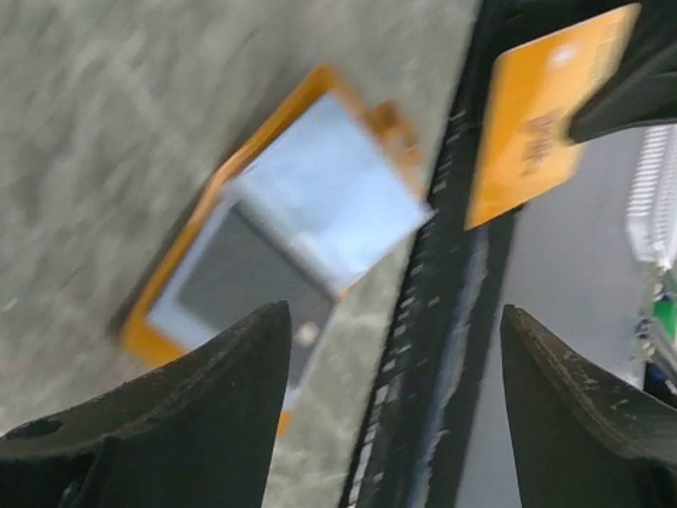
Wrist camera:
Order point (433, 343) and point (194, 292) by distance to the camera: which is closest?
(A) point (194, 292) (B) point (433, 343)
(A) point (194, 292)
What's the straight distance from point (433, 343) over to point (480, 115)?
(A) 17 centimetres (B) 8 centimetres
(A) 17 centimetres
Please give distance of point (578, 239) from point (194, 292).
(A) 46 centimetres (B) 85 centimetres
(A) 46 centimetres
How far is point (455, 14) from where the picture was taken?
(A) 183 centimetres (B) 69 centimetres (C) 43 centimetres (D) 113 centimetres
(C) 43 centimetres
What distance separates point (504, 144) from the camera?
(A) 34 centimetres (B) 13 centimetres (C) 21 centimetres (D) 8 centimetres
(C) 21 centimetres
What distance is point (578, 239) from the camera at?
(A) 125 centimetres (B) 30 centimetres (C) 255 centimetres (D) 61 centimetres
(D) 61 centimetres
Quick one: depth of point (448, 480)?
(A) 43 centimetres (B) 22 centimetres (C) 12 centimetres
(A) 43 centimetres
